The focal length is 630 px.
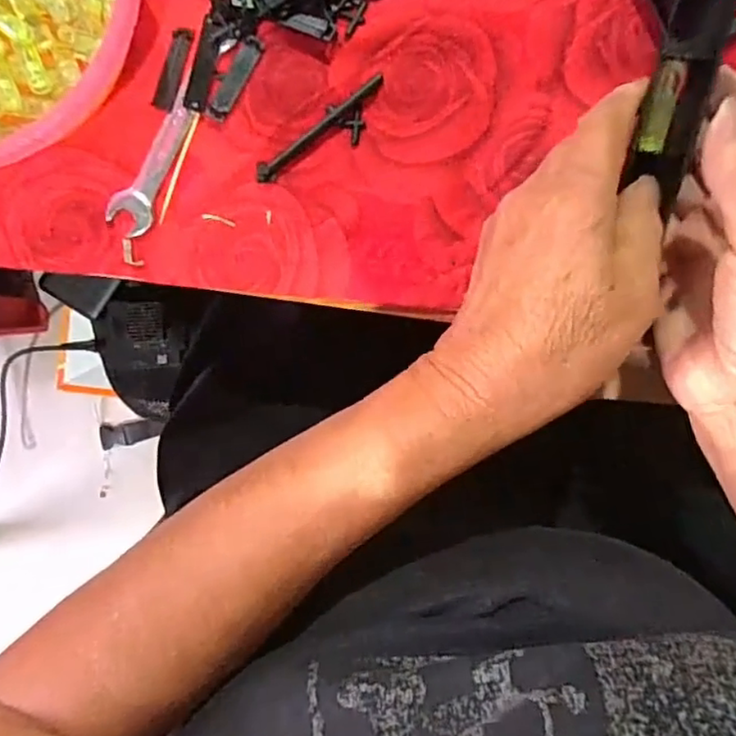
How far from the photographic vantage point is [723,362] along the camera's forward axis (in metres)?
0.24

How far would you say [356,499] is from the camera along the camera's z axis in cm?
23.8

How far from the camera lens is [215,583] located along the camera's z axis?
0.24 metres

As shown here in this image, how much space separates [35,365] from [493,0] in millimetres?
738

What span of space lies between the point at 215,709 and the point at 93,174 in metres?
0.25

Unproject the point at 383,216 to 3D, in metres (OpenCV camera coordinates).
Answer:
(0.008, -0.076, 0.310)

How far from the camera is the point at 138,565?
0.804ft

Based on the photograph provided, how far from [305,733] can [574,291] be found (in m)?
0.18

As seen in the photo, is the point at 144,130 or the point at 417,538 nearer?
the point at 144,130

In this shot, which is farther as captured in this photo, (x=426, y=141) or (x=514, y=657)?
(x=426, y=141)

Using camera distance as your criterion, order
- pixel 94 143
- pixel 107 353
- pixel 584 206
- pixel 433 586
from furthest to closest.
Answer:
pixel 107 353, pixel 94 143, pixel 433 586, pixel 584 206

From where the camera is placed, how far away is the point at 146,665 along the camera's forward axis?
22.9 centimetres

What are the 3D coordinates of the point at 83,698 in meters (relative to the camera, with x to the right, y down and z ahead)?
(-0.099, 0.115, 0.225)

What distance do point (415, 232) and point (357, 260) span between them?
3.2 cm

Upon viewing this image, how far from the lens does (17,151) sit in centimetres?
26.3

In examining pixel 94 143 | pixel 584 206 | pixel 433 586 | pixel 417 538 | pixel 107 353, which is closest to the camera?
pixel 584 206

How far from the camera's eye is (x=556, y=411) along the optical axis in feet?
0.77

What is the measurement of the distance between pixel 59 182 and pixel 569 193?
0.802 ft

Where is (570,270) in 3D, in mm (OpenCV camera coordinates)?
(74, -36, 228)

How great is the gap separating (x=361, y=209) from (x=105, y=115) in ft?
0.44

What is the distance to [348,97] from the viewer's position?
0.31m

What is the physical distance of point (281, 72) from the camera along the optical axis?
30.6cm

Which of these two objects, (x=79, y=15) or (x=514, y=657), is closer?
(x=514, y=657)
